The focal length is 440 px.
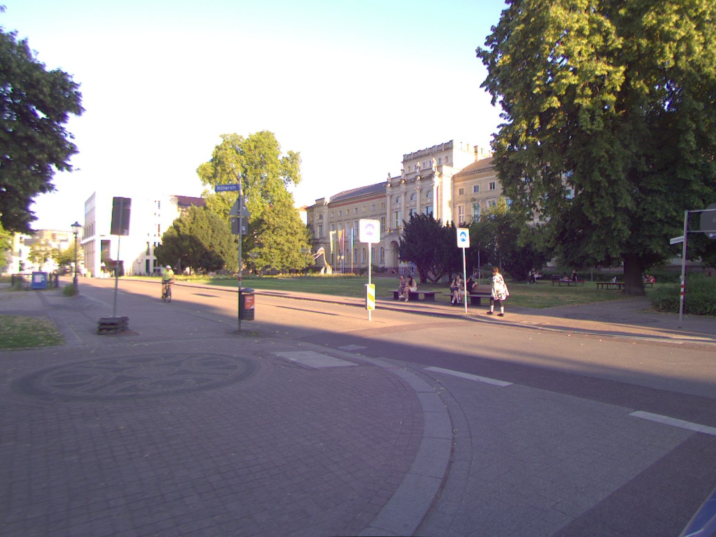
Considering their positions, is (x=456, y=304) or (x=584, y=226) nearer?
(x=456, y=304)

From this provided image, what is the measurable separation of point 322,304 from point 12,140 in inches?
472

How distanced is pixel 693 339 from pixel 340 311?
34.4 feet

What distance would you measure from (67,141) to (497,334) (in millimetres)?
11527

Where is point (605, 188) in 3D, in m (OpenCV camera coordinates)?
(11.76, -3.65, 20.57)

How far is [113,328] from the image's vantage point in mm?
10091

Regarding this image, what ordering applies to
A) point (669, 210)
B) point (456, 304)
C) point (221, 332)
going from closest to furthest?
point (221, 332), point (456, 304), point (669, 210)

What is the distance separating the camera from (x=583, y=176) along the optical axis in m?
25.2

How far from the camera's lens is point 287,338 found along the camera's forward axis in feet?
33.7

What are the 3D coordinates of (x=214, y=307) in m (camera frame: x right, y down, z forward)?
(-5.80, 1.52, 18.35)

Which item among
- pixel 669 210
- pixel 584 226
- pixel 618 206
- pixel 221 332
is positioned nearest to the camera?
pixel 221 332

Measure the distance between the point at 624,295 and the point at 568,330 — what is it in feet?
39.1

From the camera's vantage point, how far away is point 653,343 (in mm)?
8963

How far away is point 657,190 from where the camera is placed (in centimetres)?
2041

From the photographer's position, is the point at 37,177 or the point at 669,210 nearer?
the point at 37,177

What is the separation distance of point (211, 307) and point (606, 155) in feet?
60.5

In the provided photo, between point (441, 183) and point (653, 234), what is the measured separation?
58.7 m

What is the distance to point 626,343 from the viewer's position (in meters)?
8.90

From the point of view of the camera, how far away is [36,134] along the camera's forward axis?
10547 millimetres

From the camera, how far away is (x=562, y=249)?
23.4 metres

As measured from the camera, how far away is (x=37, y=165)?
1120cm

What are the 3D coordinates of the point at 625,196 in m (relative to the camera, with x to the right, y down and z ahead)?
(12.50, -3.22, 20.12)
